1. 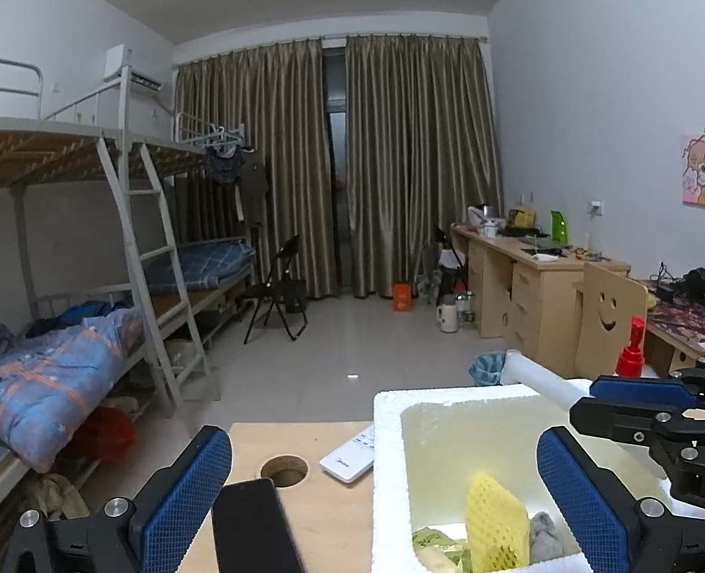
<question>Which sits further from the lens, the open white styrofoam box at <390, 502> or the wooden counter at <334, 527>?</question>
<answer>The more distant is the wooden counter.</answer>
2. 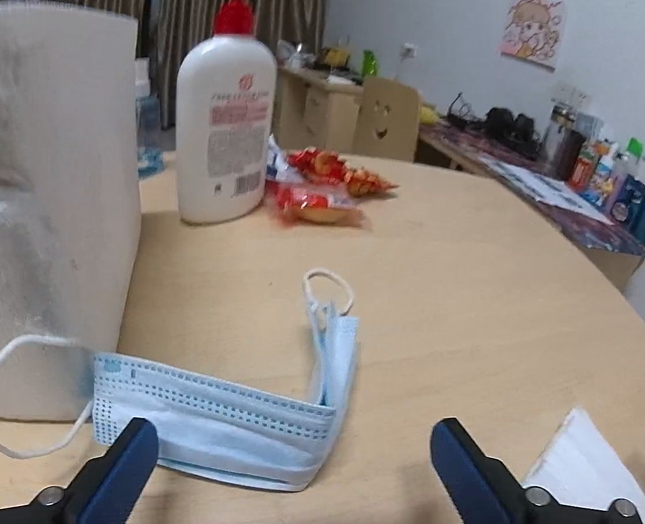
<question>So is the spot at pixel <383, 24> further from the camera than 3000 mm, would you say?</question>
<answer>no</answer>
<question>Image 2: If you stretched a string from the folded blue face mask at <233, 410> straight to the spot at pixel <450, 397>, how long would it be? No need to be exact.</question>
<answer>About 120 mm.</answer>
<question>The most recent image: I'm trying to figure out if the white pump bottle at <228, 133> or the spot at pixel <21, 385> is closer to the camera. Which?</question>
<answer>The spot at pixel <21, 385> is the nearer one.</answer>
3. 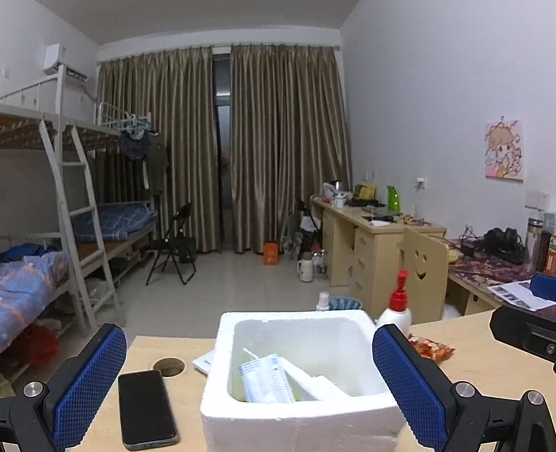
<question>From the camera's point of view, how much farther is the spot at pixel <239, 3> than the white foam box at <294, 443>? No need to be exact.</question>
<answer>The spot at pixel <239, 3> is farther by 2526 mm.</answer>
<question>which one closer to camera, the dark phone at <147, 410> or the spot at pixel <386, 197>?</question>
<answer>The nearer one is the dark phone at <147, 410>.</answer>
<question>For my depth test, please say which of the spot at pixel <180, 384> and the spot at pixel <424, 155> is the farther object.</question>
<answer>The spot at pixel <424, 155> is deeper.</answer>
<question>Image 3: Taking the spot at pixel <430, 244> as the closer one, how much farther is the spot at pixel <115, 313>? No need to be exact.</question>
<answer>by 905 mm</answer>
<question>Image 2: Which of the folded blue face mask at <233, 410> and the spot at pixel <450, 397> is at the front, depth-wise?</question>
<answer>Closer: the folded blue face mask at <233, 410></answer>
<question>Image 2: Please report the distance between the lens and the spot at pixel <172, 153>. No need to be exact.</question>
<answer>It's about 395 mm away.</answer>
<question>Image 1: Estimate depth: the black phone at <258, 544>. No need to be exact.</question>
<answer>Maybe 268 mm.</answer>
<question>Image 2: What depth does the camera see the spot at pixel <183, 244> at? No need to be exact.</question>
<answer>Depth: 240 mm.</answer>
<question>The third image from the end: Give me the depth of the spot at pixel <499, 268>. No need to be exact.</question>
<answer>Depth: 2323 mm.</answer>
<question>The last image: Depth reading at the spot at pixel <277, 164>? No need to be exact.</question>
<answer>Close to 3563 mm.</answer>
